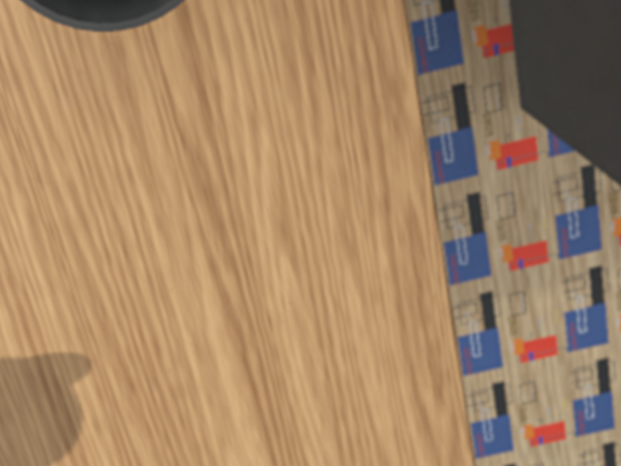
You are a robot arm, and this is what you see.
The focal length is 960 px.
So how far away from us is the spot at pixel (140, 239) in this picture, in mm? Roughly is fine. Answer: 463 millimetres
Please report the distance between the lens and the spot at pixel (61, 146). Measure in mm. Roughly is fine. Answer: 440 millimetres
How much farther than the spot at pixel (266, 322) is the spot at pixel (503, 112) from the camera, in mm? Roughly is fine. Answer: 846 millimetres
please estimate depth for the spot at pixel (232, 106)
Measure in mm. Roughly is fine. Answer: 445 millimetres
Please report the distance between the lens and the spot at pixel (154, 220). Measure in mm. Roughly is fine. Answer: 461 millimetres
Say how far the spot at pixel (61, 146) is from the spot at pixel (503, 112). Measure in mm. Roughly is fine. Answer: 977 millimetres
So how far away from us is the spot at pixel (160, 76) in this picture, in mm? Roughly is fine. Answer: 435 millimetres
